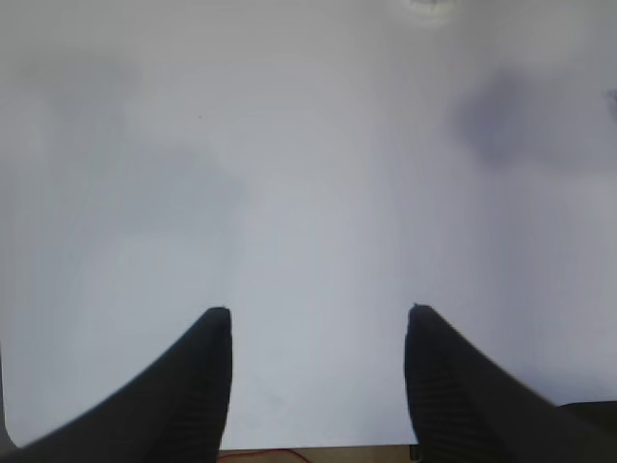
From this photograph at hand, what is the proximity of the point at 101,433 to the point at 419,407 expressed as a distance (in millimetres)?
68

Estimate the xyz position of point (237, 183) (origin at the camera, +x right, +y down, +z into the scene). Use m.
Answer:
(-0.057, -0.026, 0.381)

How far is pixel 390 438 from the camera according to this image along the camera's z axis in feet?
1.152

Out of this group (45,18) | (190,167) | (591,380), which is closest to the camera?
(591,380)

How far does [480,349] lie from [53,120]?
15.44 inches

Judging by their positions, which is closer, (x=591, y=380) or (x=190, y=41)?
(x=591, y=380)

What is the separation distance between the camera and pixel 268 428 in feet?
1.197

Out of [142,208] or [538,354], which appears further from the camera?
[142,208]

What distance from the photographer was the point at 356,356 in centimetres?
35.8

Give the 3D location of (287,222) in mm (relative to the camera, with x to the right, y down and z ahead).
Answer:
(-17, 5, 373)

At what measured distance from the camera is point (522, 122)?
1.143 ft

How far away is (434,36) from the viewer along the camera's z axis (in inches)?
14.28

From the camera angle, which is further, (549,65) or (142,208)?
(142,208)

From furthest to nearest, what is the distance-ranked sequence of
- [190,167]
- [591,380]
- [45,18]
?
[45,18], [190,167], [591,380]

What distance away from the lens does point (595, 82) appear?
0.342m

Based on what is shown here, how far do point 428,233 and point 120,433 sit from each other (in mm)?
310

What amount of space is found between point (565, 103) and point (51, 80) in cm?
41.4

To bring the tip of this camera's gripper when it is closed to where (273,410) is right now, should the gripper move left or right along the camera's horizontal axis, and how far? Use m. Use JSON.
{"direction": "left", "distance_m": 0.030}

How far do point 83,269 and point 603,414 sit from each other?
40.6 cm

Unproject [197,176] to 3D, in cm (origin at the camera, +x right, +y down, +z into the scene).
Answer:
(-9.1, -3.3, 38.7)

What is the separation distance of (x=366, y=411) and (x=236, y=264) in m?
0.148

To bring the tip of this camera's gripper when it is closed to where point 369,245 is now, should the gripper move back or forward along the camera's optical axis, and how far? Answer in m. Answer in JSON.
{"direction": "forward", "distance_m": 0.241}

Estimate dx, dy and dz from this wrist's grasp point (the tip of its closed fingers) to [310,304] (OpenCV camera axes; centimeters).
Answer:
(-0.1, 3.7, 24.5)

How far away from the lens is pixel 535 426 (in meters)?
0.070

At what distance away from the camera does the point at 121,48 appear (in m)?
0.406

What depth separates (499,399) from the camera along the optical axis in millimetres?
77

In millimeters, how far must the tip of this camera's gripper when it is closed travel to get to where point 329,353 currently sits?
252
